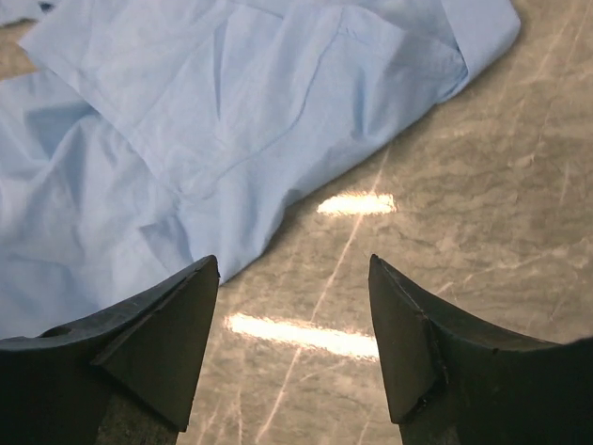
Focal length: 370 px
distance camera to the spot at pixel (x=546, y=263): 24 cm
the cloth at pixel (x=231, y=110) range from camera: 35 cm
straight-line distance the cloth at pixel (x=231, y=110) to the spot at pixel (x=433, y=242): 22 cm
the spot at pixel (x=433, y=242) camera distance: 28 cm
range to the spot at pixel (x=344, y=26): 28 cm
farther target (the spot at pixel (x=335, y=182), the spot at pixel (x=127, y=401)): the spot at pixel (x=335, y=182)
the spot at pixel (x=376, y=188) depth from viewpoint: 30 cm
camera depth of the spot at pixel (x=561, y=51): 25 cm
